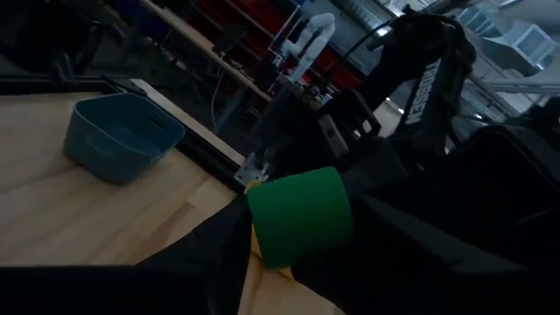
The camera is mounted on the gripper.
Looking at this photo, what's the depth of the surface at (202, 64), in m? 3.128
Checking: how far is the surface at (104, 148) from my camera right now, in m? 0.312
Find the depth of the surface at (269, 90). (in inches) 96.1
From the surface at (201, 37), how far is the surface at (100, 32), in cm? 85.3
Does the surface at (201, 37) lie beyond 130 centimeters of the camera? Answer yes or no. Yes
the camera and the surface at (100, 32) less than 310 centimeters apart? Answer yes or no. Yes
